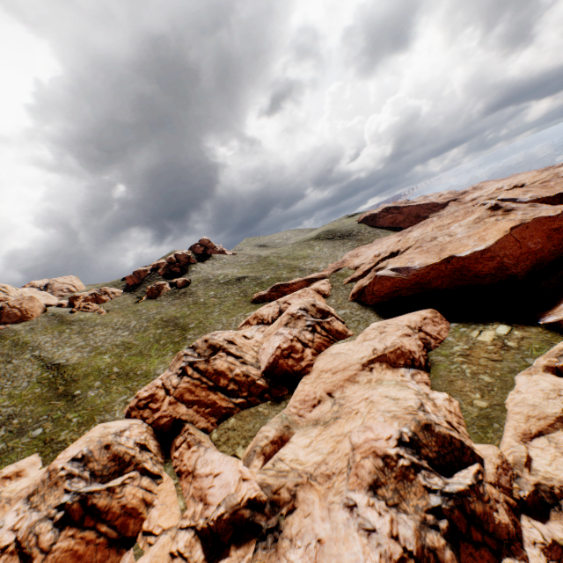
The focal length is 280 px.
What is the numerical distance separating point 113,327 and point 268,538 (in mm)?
56572

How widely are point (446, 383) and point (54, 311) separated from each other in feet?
279

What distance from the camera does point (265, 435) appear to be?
27.2 metres

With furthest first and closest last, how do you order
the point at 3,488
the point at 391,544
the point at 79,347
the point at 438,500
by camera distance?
the point at 79,347 → the point at 3,488 → the point at 438,500 → the point at 391,544

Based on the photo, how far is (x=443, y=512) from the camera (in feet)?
53.3

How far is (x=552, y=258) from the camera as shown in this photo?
4253 cm

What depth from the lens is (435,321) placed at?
38.9 meters

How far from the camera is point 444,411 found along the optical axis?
2602 centimetres

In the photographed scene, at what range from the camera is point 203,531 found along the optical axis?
22.0m

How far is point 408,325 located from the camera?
37312 mm

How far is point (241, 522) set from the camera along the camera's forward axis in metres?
21.2

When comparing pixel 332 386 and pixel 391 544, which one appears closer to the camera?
pixel 391 544

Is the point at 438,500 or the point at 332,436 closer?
the point at 438,500

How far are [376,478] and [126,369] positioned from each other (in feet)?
141

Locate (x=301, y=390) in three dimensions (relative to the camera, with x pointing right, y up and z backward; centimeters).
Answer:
(234, -1287, -3334)

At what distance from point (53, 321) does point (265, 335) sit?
176 feet

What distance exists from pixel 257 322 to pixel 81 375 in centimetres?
2974

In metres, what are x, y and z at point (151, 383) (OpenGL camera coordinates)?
(-16.45, -12.99, -35.69)

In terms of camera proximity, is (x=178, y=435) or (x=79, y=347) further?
(x=79, y=347)

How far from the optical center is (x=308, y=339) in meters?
39.0

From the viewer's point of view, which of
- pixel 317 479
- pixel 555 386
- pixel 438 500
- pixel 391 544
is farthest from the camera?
pixel 555 386

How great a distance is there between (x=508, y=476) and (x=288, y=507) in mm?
15718

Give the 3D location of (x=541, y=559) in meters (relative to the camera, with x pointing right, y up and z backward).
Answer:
(15.09, -16.11, -16.34)
